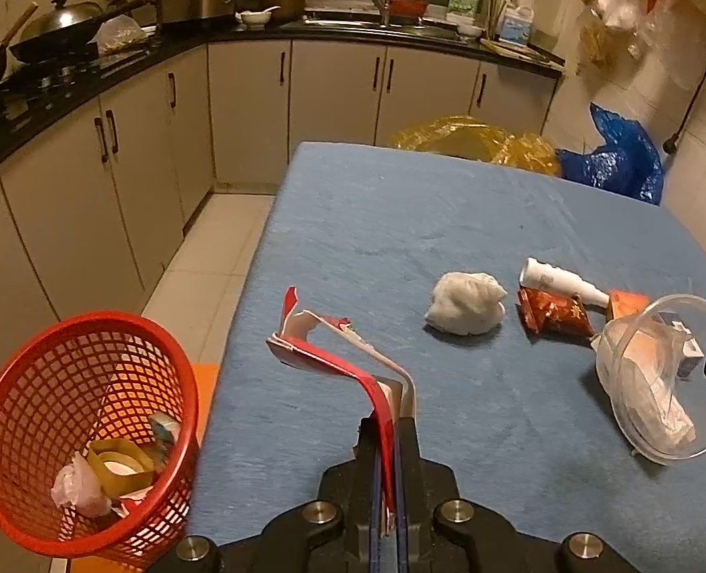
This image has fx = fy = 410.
Tell me how far into the scene the spot at pixel <258, 415> sits, measured from the camera. (in centimetres) Answer in a sentence.
=> The estimated depth of the spot at pixel <258, 415> from the camera is 26.0 centimeters.
Find the distance between the spot at pixel <89, 542> and the camera. (in centimetres) Answer in a sentence.
=> The spot at pixel <89, 542> is at a depth of 17.0 centimeters.
Please tell me the depth of the spot at pixel <231, 336> as seen from the camera. (in centimetres) Answer in a sentence.
=> From the viewpoint of this photo, the spot at pixel <231, 336> is 31.1 centimeters away.
depth from camera for the spot at pixel <564, 567>
(in centimetres) Answer in a sentence.
=> The picture puts the spot at pixel <564, 567> at a depth of 5.5 centimeters.
depth of the spot at pixel <64, 124>
(in centimetres) Tell me briefly.
=> The spot at pixel <64, 124> sits 72.1 centimeters from the camera.
What's the range from the camera to the spot at pixel <305, 230> in centimetres? Answer in a sentence.
=> The z-distance from the camera to the spot at pixel <305, 230> is 42.3 centimeters.
